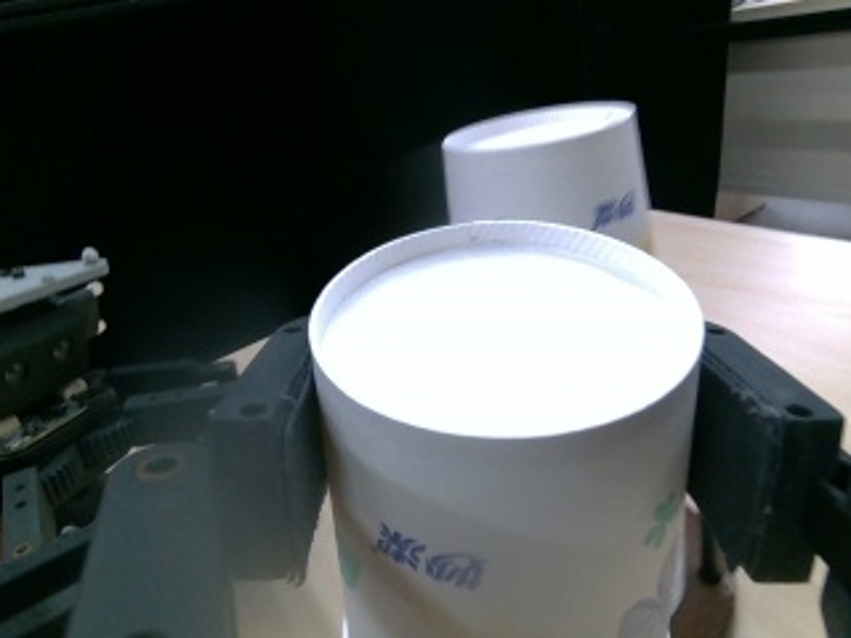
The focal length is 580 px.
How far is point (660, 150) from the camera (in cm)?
127.2
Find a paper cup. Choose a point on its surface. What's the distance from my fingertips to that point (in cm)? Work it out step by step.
Where the fingertips would meet: at (491, 351), depth ~ 11.2 cm
Paper cup: at (506, 333), depth ~ 8.0 cm
Forward = object depth - fingertip depth = 8.0 - 11.2 = -3.2 cm
Right of the fingertips ~ 0.0 cm
Down from the fingertips ~ -0.4 cm
Straight-line distance = sqrt(forward**2 + right**2 + down**2) = sqrt((-3.2)**2 + 0.0**2 + (-0.4)**2) = 3.2 cm
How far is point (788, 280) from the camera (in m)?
0.420
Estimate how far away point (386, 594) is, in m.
0.076
